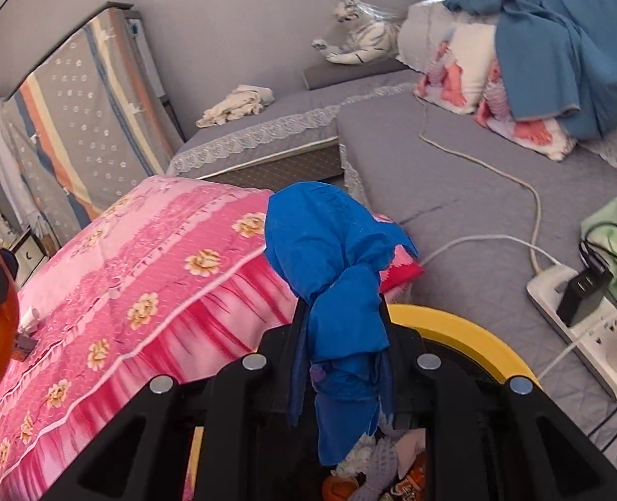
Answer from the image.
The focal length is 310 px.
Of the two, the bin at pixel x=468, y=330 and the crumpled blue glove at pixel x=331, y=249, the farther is the bin.
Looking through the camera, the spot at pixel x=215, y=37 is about 72.6 inches away.
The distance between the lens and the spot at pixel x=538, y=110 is 20.7 inches.
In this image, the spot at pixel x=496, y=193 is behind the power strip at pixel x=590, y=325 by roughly 10.7 inches.
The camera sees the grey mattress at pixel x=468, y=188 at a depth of 21.3 inches.
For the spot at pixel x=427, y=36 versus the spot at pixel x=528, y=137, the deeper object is the spot at pixel x=427, y=36.
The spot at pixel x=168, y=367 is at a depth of 10.0 inches.
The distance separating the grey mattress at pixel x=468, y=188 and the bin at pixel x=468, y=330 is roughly 16.4 inches.
